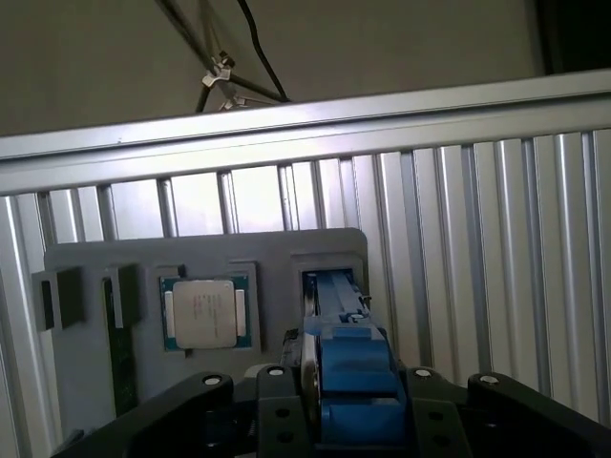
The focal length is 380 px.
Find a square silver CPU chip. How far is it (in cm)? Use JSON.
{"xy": [204, 302], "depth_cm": 22.7}
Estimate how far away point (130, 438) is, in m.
0.08
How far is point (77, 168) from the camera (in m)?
0.24
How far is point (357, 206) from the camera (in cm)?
24.7
